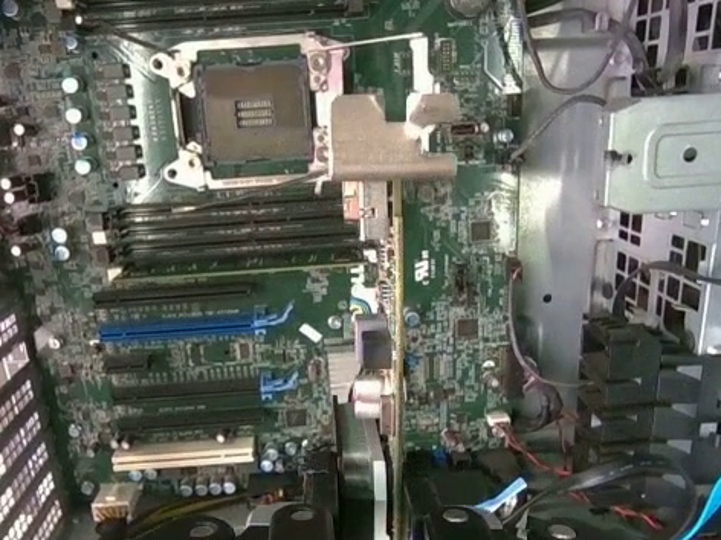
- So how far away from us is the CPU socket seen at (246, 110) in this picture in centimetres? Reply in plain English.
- 31.7 centimetres from the camera.
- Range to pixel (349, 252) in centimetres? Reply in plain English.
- 33.6 centimetres or so.
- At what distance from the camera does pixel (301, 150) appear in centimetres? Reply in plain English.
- That's 32.4 centimetres.
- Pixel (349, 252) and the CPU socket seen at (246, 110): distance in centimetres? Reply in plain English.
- 9.3 centimetres or so.
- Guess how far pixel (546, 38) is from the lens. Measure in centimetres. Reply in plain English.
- Close to 34.1 centimetres.
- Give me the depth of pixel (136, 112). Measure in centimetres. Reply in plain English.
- Somewhere near 31.3 centimetres.
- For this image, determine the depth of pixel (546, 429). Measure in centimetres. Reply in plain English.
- It's about 38.4 centimetres away.
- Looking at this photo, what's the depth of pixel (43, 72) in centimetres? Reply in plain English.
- Around 30.5 centimetres.
